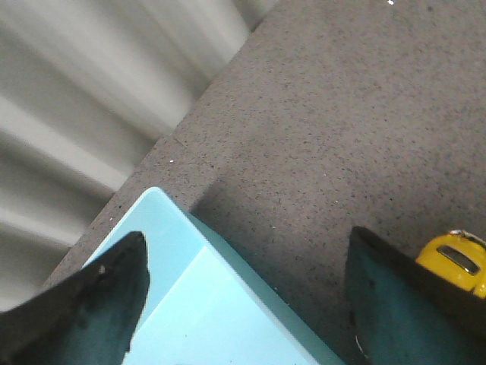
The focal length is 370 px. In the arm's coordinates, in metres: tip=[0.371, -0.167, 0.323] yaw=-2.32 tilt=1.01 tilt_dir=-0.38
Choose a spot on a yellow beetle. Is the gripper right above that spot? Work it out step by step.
Yellow beetle: at (454, 255)
Spot straight below the gripper: (375, 351)
Gap right in the image ≈ 0.066 m
Gap up in the image ≈ 0.054 m
Image right, in the arm's axes = (cos(yaw), sin(yaw)) = (cos(-2.32), sin(-2.32)) = (-0.681, -0.732)
Image up, in the arm's axes = (-sin(yaw), cos(yaw)) = (0.732, -0.681)
Move = gap right × image right + gap up × image up = 0.066 × (-0.681, -0.732) + 0.054 × (0.732, -0.681) = (-0.005, -0.085) m
Target = tip + move = (0.371, -0.167) + (-0.005, -0.085) = (0.366, -0.252) m
Length of the move = √((-0.005)² + (-0.085)²) = 0.085 m
Lined up (within 0.02 m)? 0.085 ≥ 0.02, so no
